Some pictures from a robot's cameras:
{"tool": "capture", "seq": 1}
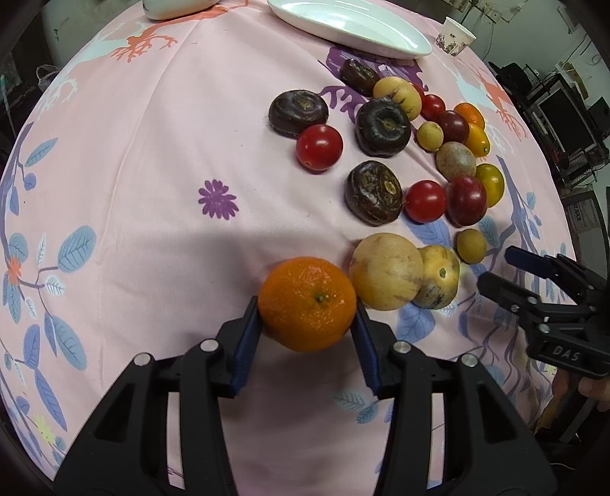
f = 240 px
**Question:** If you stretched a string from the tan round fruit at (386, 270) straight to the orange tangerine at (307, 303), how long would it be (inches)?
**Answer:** Around 1.6 inches.

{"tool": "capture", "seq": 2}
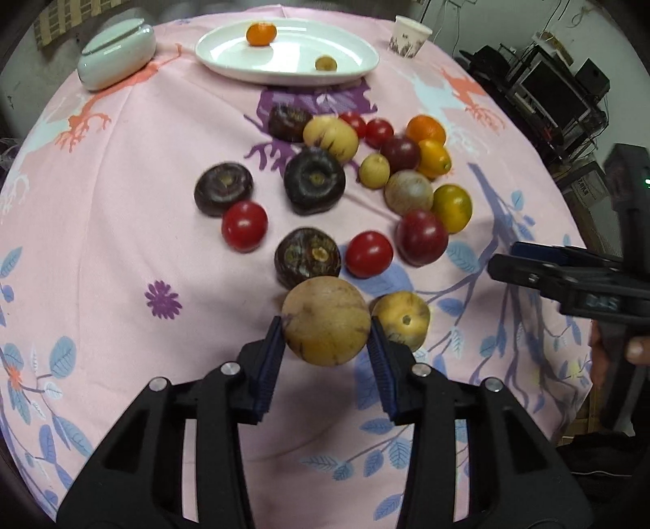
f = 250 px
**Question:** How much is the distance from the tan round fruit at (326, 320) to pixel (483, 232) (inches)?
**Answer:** ~8.3 inches

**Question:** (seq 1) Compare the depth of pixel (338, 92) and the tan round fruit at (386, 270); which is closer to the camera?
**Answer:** It looks like the tan round fruit at (386, 270) is nearer.

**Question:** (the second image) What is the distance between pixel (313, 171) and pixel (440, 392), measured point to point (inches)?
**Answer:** ~6.0 inches

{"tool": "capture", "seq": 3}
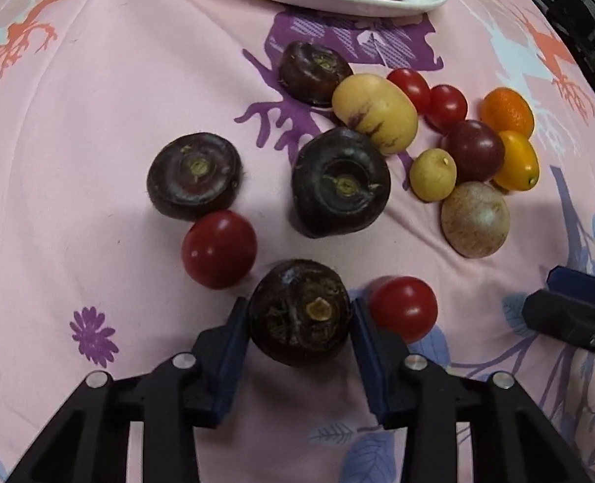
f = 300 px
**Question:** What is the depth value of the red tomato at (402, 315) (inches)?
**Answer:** Close to 4.6 inches.

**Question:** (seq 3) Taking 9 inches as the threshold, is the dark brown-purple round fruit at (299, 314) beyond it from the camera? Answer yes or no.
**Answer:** no

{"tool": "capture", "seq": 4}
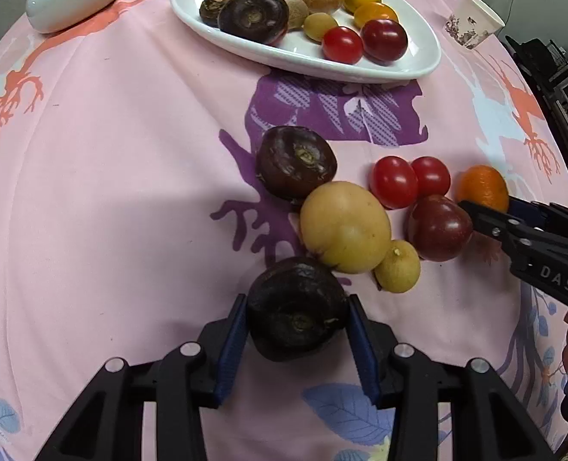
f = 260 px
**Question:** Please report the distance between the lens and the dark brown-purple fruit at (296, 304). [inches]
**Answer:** 4.0 inches or so.

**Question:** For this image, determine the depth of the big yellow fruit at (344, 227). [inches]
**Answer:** 4.2 inches from the camera.

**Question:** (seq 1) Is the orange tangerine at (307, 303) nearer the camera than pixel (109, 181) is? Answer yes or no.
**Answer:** yes

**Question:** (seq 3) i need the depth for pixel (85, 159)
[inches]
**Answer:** About 5.0 inches from the camera.

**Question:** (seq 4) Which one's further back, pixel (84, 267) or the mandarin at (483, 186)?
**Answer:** Farther: the mandarin at (483, 186)

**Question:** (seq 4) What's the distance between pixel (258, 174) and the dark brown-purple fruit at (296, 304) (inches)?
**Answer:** approx 2.7 inches

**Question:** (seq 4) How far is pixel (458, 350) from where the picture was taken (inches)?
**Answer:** 5.5 inches from the camera.

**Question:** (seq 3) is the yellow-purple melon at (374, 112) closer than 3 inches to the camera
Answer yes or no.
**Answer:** no

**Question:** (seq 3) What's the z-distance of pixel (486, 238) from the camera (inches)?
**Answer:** Around 5.2 inches.

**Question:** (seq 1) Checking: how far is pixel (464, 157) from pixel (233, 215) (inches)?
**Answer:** Roughly 7.5 inches in a straight line.

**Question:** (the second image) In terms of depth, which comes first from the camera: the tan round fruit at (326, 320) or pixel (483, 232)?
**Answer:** That's the tan round fruit at (326, 320).

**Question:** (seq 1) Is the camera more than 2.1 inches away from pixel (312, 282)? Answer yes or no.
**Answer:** yes

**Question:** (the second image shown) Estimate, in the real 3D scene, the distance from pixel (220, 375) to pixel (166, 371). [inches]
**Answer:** ~3.4 inches

